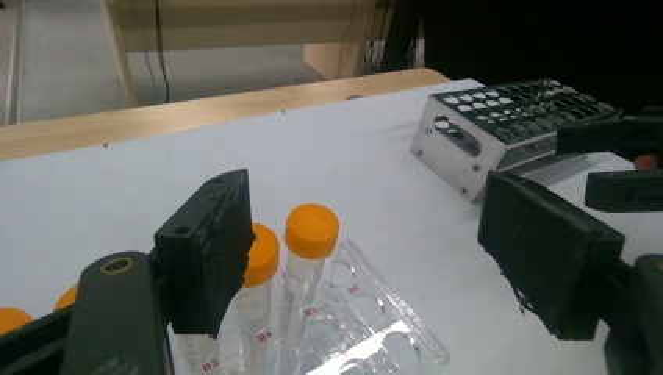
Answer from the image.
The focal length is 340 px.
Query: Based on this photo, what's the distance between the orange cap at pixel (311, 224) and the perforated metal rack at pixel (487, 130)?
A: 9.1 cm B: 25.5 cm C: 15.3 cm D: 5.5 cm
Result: B: 25.5 cm
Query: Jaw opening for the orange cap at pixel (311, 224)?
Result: 2.0 cm
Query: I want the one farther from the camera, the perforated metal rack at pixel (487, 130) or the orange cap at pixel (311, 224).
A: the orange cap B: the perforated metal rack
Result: B: the perforated metal rack
